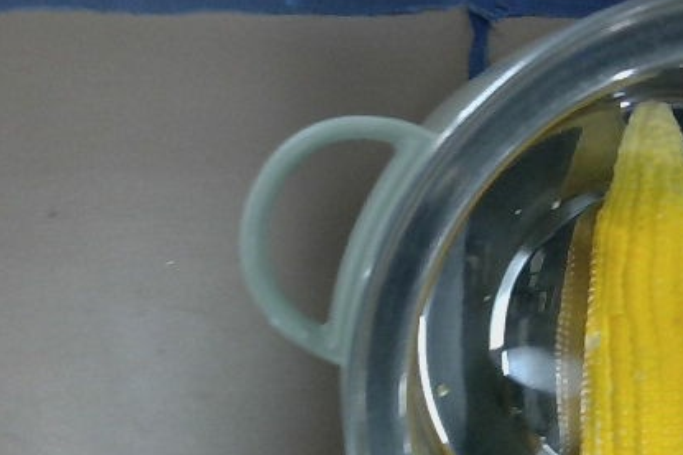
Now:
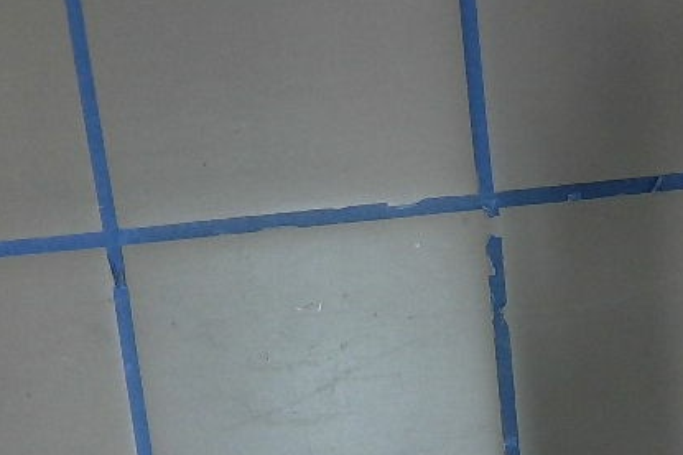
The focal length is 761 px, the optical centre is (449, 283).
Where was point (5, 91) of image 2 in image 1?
out of view
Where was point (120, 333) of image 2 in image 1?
out of view
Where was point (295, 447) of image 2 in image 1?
out of view
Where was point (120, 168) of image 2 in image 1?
out of view
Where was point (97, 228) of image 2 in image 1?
out of view
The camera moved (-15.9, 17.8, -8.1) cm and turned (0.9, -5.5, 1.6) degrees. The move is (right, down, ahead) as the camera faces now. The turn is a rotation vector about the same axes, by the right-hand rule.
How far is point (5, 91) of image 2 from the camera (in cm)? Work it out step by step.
In image 1: out of view, so can't triangulate
Depth by eye ≈ 47.6 cm
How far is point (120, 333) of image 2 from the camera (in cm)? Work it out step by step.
In image 1: out of view, so can't triangulate
Depth by eye ≈ 49.5 cm
